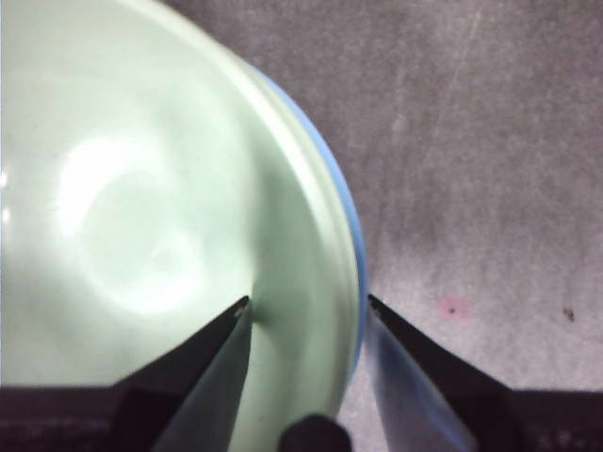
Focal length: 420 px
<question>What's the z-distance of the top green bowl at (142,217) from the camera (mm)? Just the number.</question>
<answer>157</answer>
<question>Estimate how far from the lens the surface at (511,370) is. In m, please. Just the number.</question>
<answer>0.155</answer>
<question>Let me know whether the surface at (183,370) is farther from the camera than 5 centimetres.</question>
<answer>Yes.</answer>
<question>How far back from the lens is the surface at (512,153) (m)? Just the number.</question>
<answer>0.147</answer>
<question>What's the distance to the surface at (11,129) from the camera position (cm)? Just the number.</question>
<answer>14.2</answer>
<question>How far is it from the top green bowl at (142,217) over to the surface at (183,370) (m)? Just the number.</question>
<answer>0.085</answer>
